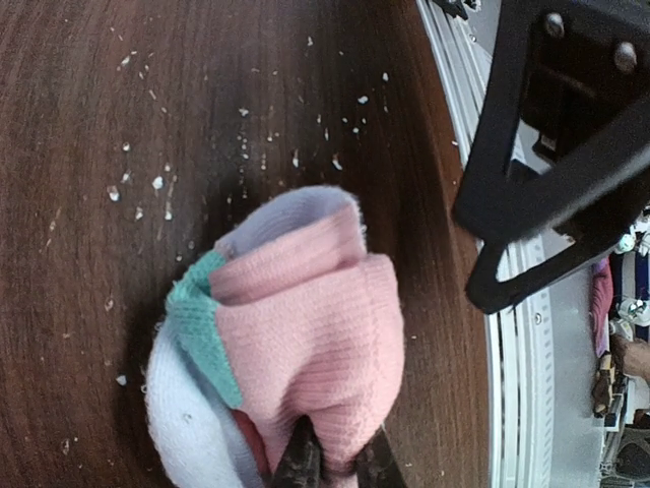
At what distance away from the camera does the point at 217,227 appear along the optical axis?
0.108 metres

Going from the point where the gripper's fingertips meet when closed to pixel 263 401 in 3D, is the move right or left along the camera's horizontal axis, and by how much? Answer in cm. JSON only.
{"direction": "left", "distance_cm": 1.8}

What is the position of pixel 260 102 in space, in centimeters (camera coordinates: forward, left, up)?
(12.6, 2.9, 6.1)

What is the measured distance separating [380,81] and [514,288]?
0.131 meters

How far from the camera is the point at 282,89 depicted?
134mm

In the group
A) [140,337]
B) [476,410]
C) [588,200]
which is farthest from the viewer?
[476,410]

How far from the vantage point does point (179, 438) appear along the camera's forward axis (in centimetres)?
7.0

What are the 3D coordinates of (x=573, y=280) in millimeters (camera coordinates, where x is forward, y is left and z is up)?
(349, -293, -31)

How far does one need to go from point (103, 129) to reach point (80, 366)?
0.237 ft

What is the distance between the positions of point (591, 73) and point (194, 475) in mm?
147

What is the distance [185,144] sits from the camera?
105mm

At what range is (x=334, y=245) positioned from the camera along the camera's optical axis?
0.276ft

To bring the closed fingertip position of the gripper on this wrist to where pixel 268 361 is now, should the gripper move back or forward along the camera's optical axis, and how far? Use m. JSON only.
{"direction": "back", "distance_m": 0.020}

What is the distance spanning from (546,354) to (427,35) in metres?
0.293

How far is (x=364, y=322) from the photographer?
7.7 cm

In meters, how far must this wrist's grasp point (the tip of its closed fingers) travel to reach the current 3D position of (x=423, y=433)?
0.082

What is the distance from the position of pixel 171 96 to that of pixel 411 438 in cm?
17.9

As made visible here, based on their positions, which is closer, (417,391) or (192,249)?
(192,249)

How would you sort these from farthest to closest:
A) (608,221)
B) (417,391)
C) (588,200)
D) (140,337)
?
(417,391) → (608,221) → (140,337) → (588,200)

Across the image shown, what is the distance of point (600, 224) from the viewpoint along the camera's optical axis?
0.120 metres

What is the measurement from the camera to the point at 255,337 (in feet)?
0.235

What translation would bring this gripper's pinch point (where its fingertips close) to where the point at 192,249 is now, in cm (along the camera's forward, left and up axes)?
(0.9, 4.6, 5.4)

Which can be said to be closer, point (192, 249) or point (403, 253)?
point (192, 249)

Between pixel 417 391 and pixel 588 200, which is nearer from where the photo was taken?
pixel 588 200

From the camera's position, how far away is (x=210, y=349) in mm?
73

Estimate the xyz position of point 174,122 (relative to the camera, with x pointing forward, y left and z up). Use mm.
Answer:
(103, 55, 45)

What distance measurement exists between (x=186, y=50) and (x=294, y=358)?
118 millimetres
